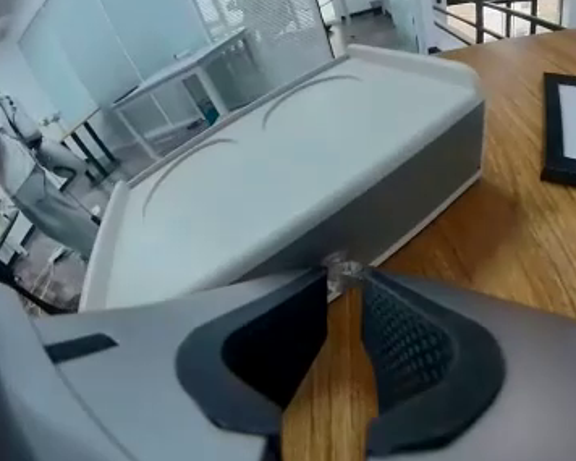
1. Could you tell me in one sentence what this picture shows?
A gripper with black-edged jaws reaches toward a small clear piece on the side of a white-topped, grey-sided object on a wooden table, with an office-like room behind it.
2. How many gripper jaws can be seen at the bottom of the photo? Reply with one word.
Two
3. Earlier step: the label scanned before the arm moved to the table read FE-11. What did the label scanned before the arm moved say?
The scanned label read FE-11.
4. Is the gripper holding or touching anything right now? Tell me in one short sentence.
The gripper's fingertips are at a small clear piece on the side of the white and grey object.
5. Is the spot at pixel x=550, y=7 or is the spot at pixel x=403, y=207 the farther one from the camera?
Farther: the spot at pixel x=550, y=7
6. Where along the depth axis is the spot at pixel x=431, y=206, counting from the camera?
It's 13.1 centimeters away.
